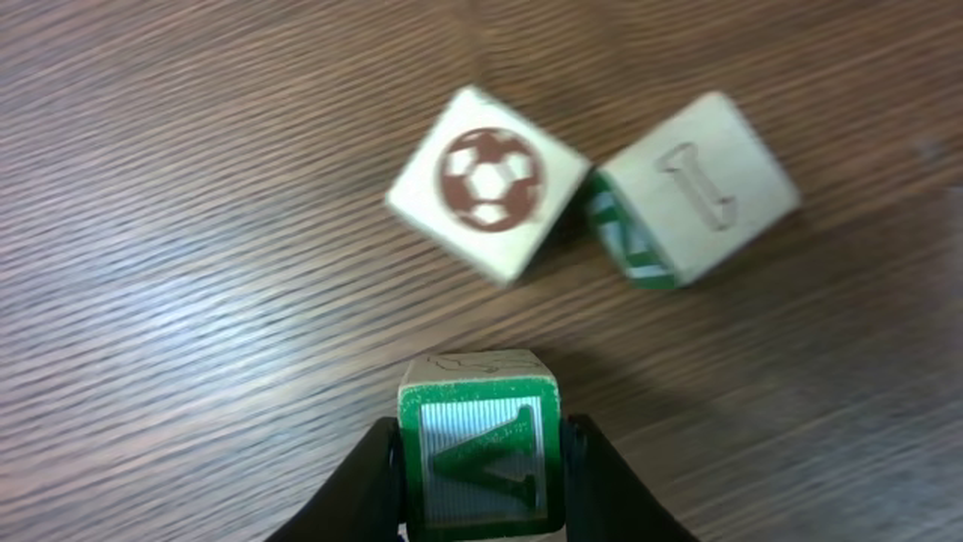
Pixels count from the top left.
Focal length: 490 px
[request] Does a tool sliding straight from the circle to the small green-printed cube seen at (x=697, y=188) move toward the image's left edge?
[reply] no
[request] If the arm adds an item to the left end of the row formed by the small green-printed cube seen at (x=697, y=188) and the circle, which one does it go next to, the circle or the small green-printed cube seen at (x=697, y=188)?
[reply] the circle
